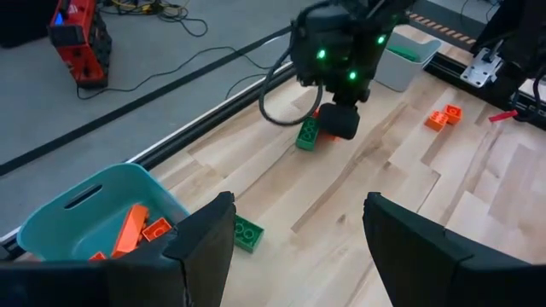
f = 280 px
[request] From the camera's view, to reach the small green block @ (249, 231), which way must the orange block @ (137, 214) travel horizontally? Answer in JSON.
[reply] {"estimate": "right"}
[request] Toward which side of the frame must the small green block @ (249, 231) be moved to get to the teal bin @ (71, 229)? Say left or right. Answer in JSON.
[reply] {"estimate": "left"}
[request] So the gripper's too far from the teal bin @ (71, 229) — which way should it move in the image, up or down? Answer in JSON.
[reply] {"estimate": "down"}
